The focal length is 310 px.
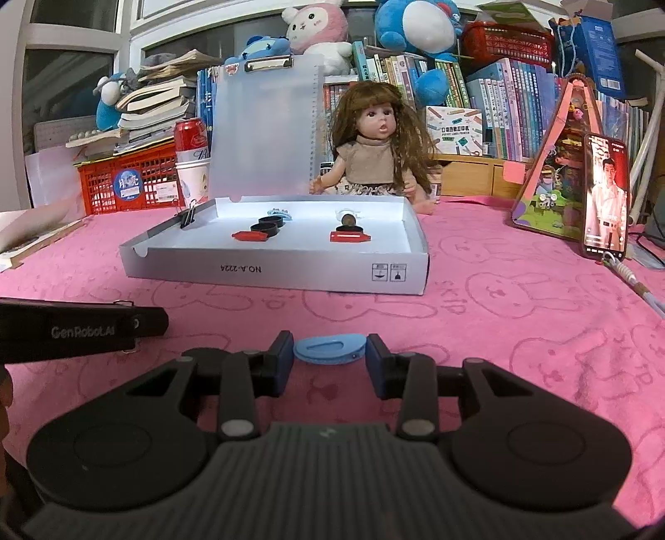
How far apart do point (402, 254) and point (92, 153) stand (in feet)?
2.74

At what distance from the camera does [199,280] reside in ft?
0.88

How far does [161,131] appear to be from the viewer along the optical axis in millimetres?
554

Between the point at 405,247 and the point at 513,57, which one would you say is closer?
the point at 405,247

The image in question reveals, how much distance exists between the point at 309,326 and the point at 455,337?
0.329ft

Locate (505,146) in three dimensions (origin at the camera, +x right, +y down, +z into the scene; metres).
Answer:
(0.369, -0.245, 0.537)

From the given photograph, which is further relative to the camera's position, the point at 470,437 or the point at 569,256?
the point at 569,256

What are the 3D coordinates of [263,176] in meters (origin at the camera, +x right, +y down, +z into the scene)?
(-0.120, -0.162, 0.552)

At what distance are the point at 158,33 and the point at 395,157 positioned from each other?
2.880ft

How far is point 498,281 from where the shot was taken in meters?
0.26

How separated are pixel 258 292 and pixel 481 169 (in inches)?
20.23

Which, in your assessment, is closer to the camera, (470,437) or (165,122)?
(470,437)

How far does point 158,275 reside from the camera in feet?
0.90

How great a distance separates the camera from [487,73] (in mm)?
522

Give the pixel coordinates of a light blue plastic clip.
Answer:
(330, 349)

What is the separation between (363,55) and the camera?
1.763 feet

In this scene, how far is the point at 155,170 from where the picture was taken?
1.994 feet

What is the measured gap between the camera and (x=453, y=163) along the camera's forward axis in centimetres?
55.3
